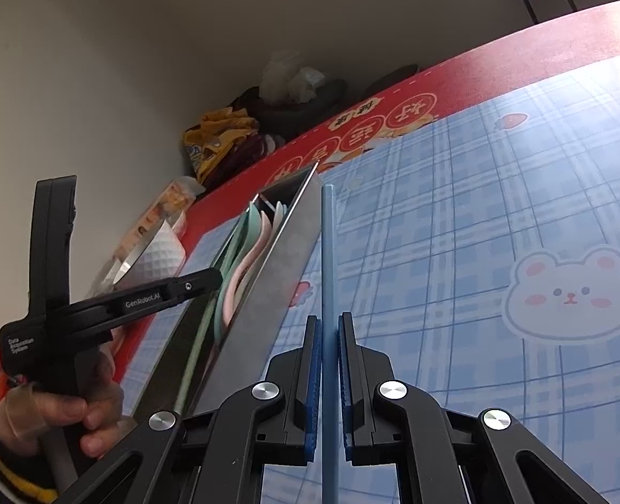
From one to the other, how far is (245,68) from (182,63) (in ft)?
0.887

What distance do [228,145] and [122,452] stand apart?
898mm

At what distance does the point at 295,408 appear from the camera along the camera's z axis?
0.249 ft

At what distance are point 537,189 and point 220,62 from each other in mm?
1409

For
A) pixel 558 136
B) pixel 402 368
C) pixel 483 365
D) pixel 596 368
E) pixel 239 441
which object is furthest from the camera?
pixel 558 136

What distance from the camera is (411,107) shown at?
362 mm

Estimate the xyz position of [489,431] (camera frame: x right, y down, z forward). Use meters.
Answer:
(0.039, 0.040, 0.058)

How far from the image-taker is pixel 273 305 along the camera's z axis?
0.771 ft

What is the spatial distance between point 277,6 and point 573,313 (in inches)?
51.62

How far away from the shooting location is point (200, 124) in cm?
107.6

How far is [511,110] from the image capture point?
8.85 inches

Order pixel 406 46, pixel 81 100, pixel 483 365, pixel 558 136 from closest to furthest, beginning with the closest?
pixel 483 365 → pixel 558 136 → pixel 81 100 → pixel 406 46

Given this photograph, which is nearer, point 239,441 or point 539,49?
point 239,441

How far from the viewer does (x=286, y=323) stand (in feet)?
0.777

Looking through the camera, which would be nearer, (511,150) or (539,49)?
(511,150)

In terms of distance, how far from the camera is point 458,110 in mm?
284

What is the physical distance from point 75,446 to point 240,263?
0.653 ft

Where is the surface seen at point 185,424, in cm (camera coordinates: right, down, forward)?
(-3.1, 4.2, 6.9)

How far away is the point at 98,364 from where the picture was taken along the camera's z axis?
0.169m

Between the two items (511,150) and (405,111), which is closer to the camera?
(511,150)

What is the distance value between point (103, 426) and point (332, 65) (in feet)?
4.153

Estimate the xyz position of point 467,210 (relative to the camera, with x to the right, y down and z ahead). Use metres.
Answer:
(0.099, -0.026, 0.191)

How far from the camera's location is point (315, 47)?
1.069 meters
